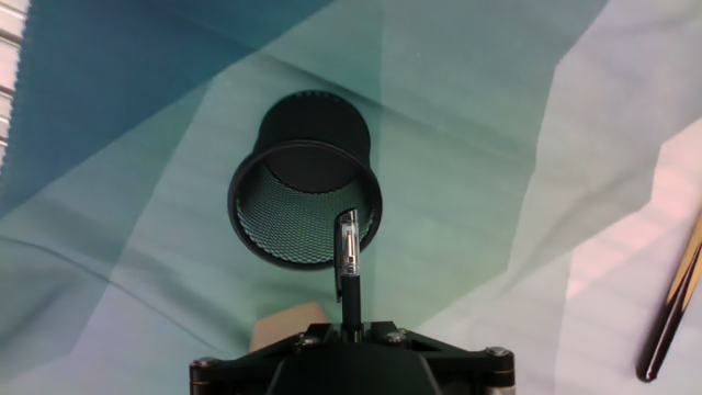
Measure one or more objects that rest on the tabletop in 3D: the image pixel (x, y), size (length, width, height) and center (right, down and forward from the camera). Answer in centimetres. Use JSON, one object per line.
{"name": "black mesh pen holder", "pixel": [308, 164], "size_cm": [8.7, 8.6, 9.6], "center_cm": [-2.7, -1.6, 33.2]}

